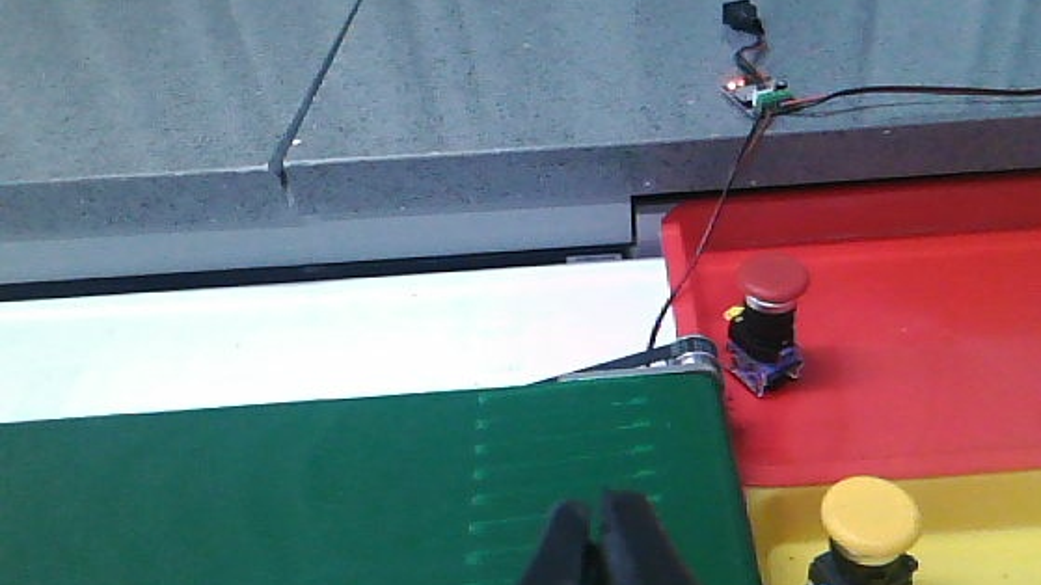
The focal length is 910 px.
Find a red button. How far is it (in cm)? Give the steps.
Location: (771, 276)
Endpoints: (738, 278), (809, 278)
Span in the image = 809 - 738 = 71 px
Real span ~ 3.6 cm
Depth = focal length * real span / span in the image = 910 * 3.6 / 71 = 46.1 cm
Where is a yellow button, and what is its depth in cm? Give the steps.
Location: (870, 516)
Endpoints: (837, 484), (904, 551)
Span in the image = sqrt((904 - 837)**2 + (551 - 484)**2) = 95 px
Real span ~ 3.6 cm
Depth = focal length * real span / span in the image = 910 * 3.6 / 95 = 34.5 cm
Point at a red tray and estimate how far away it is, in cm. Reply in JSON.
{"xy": [995, 323], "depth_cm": 54.9}
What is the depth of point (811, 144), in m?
0.567
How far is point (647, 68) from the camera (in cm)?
65.0
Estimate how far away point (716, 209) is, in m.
0.604
